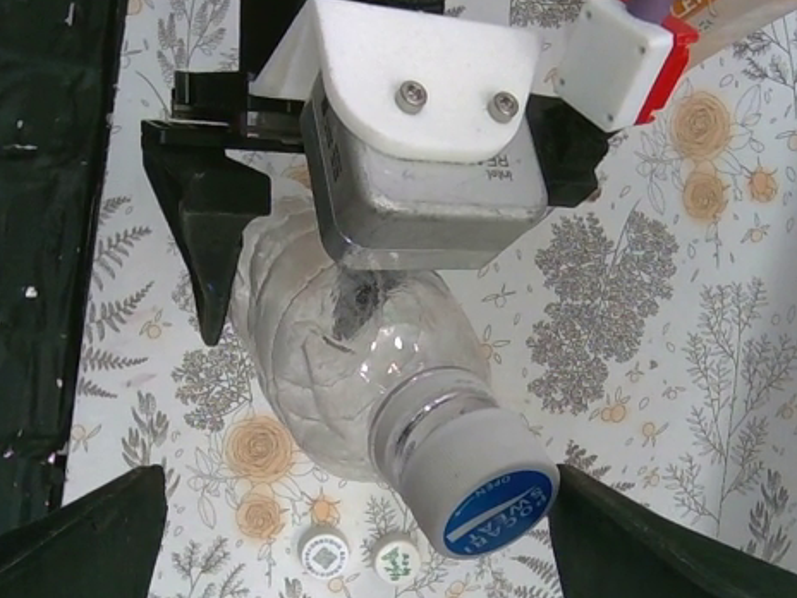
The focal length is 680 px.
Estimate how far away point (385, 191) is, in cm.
12.1
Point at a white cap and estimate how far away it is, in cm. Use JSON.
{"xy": [481, 480], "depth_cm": 12.6}
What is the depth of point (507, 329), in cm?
40.7
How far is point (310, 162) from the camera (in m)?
0.141
